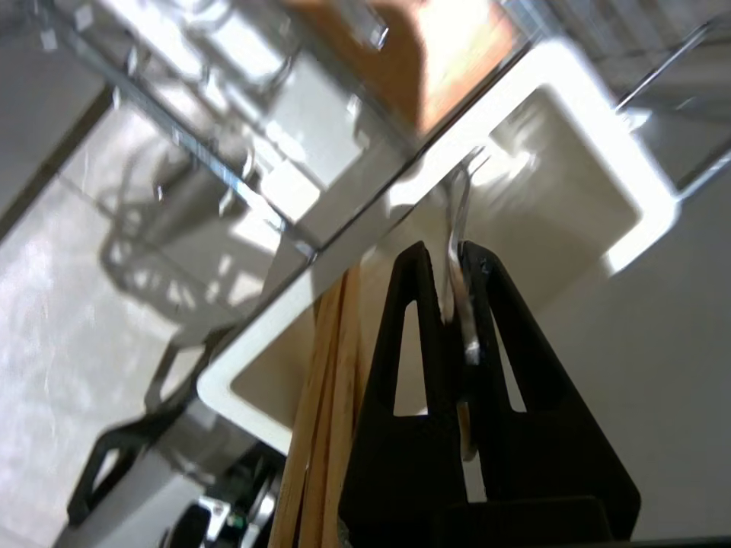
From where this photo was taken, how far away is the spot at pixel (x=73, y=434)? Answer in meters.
0.864m
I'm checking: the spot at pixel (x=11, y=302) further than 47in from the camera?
no
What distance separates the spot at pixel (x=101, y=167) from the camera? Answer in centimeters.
76.4cm
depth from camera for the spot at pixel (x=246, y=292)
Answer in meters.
0.826m
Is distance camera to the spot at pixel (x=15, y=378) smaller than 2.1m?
yes
